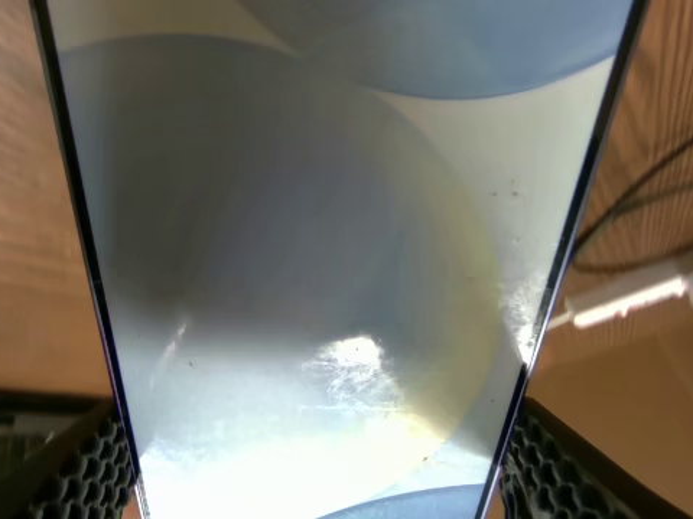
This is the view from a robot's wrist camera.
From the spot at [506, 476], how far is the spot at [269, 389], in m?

about 0.051m

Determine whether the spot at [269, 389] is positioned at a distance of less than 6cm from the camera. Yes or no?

no

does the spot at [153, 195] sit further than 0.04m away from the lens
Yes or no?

yes

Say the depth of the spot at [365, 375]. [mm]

about 85mm

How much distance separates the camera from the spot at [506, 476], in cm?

about 9.6cm

